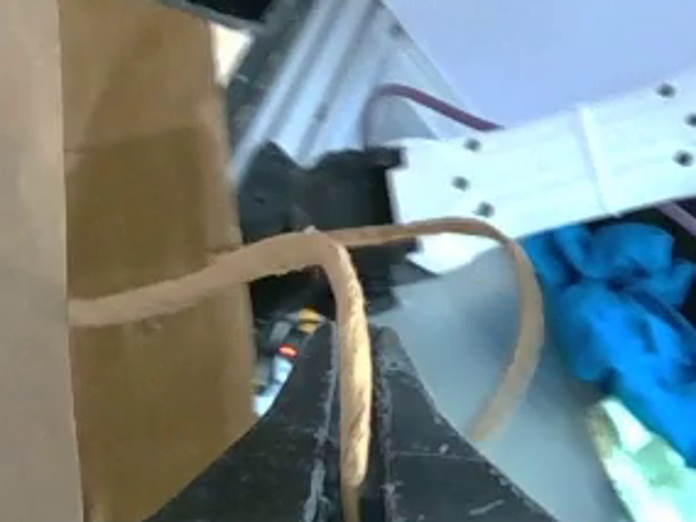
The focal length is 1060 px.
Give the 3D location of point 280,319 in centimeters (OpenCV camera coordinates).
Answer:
(-4.1, 3.5, 64.2)

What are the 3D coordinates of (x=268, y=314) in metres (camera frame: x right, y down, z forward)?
(-0.048, 0.032, 0.638)

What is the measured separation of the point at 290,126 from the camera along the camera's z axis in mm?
757

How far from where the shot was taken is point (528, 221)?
0.542 metres

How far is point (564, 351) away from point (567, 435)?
0.075 meters

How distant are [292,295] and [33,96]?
1.506 feet

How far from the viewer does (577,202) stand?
20.91 inches

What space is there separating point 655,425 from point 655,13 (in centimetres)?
36.8

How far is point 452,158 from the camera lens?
1.818ft

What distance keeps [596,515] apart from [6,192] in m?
0.840

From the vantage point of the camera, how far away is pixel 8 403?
0.158 meters

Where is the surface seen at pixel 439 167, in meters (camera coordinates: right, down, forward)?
(0.048, -0.049, 0.556)

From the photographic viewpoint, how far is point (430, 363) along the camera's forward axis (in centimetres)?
81.0

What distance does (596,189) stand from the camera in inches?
20.70

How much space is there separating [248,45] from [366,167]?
218 mm

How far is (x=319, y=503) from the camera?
0.086 m

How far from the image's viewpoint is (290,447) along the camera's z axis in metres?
0.098
